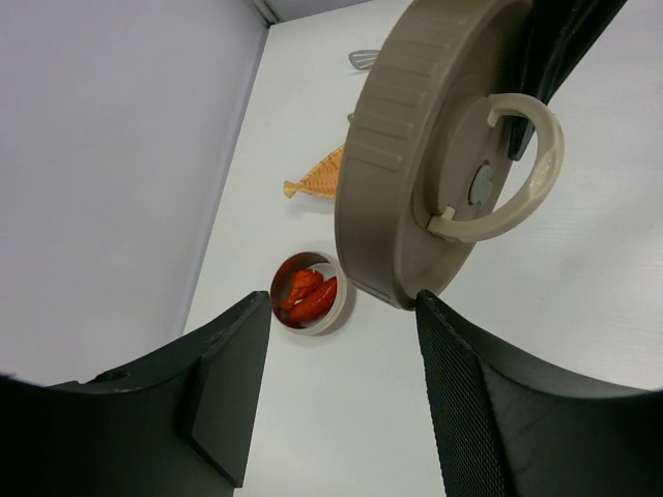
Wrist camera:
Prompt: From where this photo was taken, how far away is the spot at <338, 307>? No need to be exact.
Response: roughly 21 in

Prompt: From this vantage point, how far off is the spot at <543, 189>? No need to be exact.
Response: roughly 5 in

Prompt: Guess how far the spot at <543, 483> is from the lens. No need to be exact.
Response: roughly 2 in

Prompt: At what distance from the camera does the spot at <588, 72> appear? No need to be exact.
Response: roughly 20 in

